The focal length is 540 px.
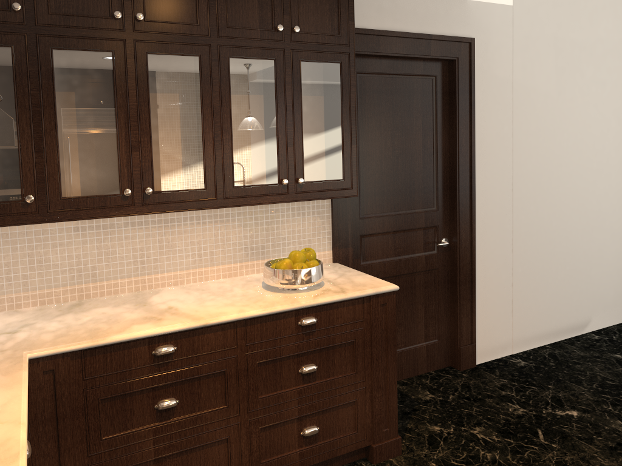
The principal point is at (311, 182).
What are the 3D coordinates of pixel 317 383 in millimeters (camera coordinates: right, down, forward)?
(34, 966, 2577)

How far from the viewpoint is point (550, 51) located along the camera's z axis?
4072mm

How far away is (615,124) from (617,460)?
2778 millimetres

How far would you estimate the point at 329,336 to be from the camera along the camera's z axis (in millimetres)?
2594

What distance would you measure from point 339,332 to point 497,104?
2.16 metres

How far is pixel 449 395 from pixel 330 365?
1.24 meters

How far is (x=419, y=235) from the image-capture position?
370cm

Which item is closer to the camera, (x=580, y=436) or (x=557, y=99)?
(x=580, y=436)

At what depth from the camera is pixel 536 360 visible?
3.94 meters

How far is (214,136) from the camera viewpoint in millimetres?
2586

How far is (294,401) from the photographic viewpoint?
2.52 metres

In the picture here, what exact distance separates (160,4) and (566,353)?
12.2ft

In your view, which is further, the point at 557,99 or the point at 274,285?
the point at 557,99

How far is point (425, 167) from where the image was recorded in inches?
146

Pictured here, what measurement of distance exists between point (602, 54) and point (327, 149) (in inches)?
112

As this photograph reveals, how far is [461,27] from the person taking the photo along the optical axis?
3659 millimetres

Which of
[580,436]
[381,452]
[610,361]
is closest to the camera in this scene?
[381,452]

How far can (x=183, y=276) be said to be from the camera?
286 cm

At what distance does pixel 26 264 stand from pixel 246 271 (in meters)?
1.10

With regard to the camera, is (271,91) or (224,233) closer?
(271,91)

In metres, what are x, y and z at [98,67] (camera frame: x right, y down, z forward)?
(-0.92, -0.50, 2.33)

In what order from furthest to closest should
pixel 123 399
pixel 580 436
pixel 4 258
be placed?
pixel 580 436, pixel 4 258, pixel 123 399

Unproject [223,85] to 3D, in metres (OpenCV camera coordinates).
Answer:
(-0.42, -0.47, 2.59)
